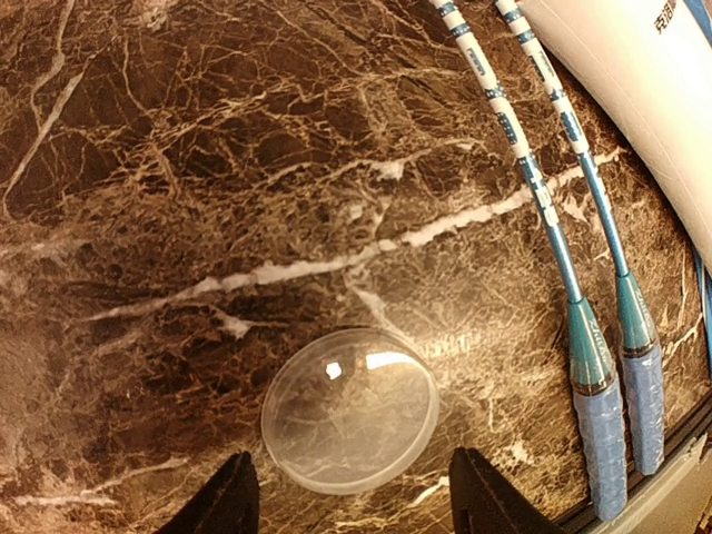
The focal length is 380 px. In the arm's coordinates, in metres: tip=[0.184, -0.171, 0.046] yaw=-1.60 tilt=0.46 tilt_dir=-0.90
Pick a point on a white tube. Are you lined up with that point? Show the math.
White tube: pixel (639, 55)
Where the gripper would land: (317, 412)
Gap right in the picture ≈ 0.109 m
Gap up in the picture ≈ 0.130 m
Picture right, in the arm's axes = (cos(yaw), sin(yaw)) = (cos(-1.60), sin(-1.60)) = (-0.029, -1.000)
Picture up, in the arm's axes = (-sin(yaw), cos(yaw)) = (1.000, -0.029)
Move = gap right * picture right + gap up * picture up = 0.109 * (-0.029, -1.000) + 0.130 * (1.000, -0.029) = (0.127, -0.113) m
Goal = tip + move = (0.184, -0.171) + (0.127, -0.113) = (0.311, -0.284) m
Distance to move = sqrt(0.127^2 + (-0.113)^2) = 0.170 m
Lined up (within 0.02 m)? 0.170 >= 0.02, so no
